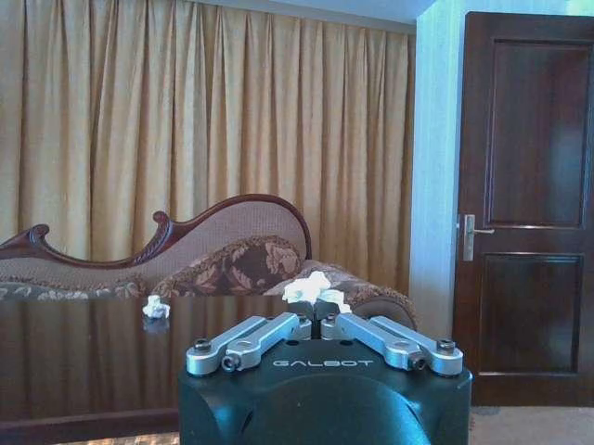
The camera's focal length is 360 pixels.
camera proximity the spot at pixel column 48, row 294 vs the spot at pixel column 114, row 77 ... The spot at pixel column 48, row 294.
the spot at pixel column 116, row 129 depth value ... 2.32 metres.
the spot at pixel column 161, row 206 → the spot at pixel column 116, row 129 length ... 0.57 metres.
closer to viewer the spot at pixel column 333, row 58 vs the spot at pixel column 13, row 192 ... The spot at pixel column 13, row 192.
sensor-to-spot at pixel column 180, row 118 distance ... 2.38 metres.
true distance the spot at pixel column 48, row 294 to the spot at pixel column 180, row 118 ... 1.34 metres.
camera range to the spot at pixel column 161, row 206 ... 2.35 metres.
